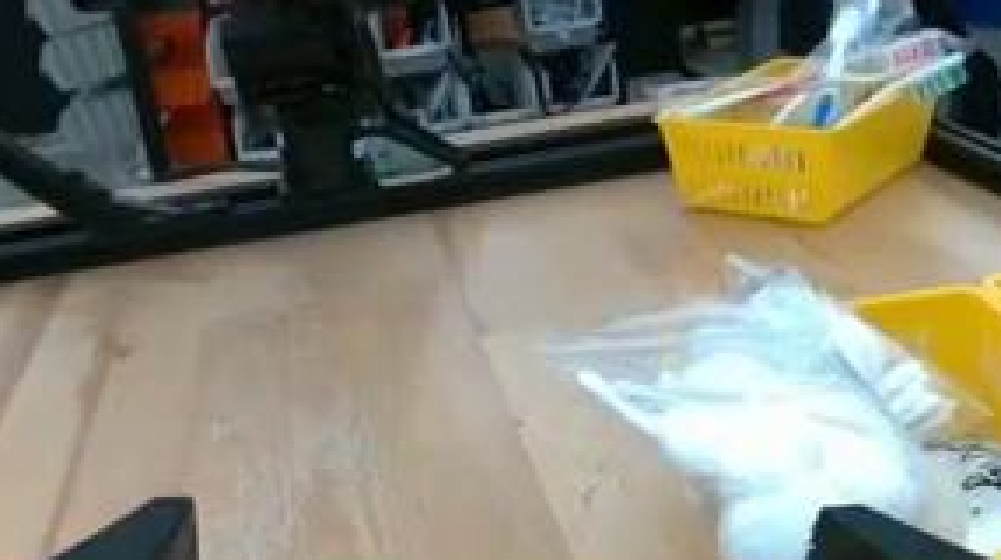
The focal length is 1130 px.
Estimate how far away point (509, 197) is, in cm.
74.5
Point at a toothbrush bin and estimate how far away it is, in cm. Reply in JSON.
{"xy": [754, 169], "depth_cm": 62.5}
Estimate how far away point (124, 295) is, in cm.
69.0
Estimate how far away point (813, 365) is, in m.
0.331
